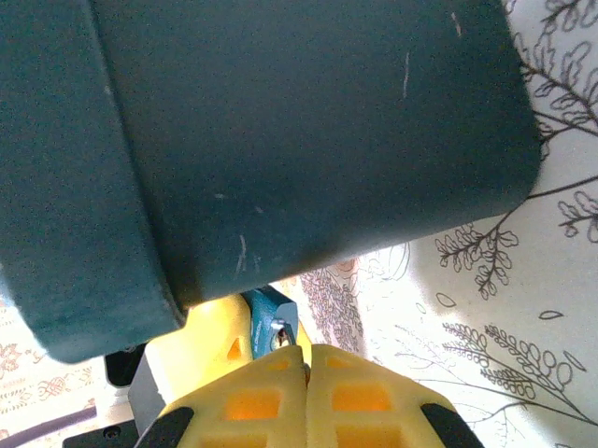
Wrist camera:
Find which of the point at (488, 332) and the point at (358, 270) lies farther from the camera.

The point at (358, 270)

What's the distance from my viewpoint to the point at (563, 402)?

0.066 meters

How far is the point at (252, 303) from the point at (563, 402)?

0.080 meters

Estimate depth: the point at (467, 375).

0.091 meters

How far back from the lens is the point at (252, 303)?

0.114 meters

